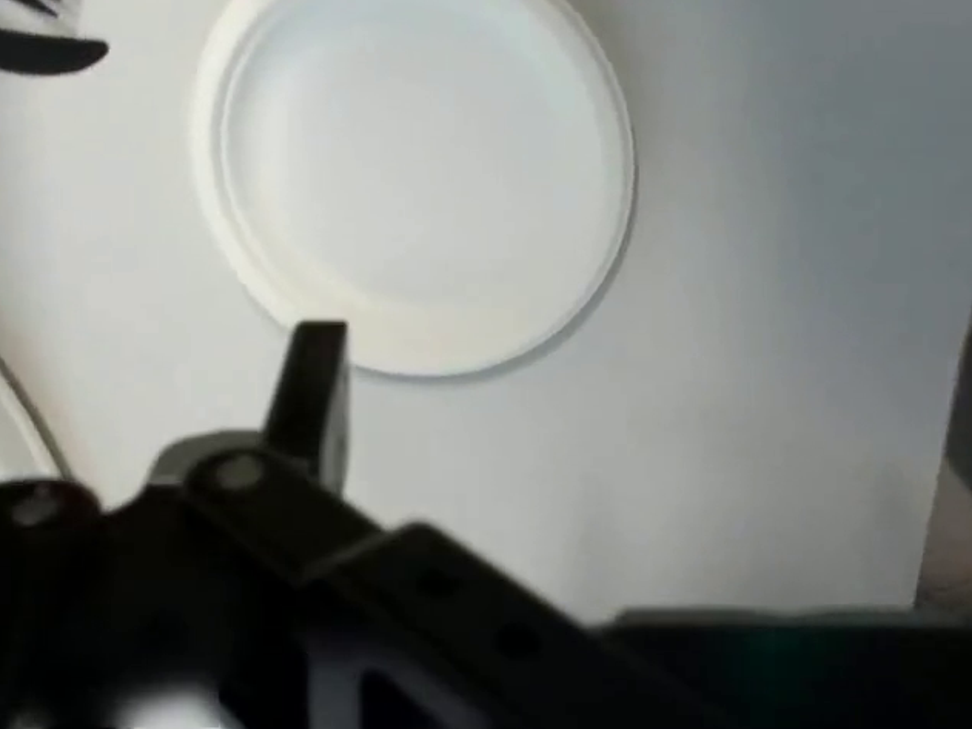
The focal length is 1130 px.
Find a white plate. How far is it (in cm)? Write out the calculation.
Location: (412, 144)
Edges: (198, 179), (627, 121)
Span in the image = sqrt((627 - 198)^2 + (179 - 121)^2) = 433 px
True span: about 14.8 cm
Distance = focal length * true span / span in the image = 1130 * 14.8 / 433 = 38.6 cm
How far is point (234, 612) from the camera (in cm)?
11.4
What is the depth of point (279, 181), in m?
0.40
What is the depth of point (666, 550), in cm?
41.1
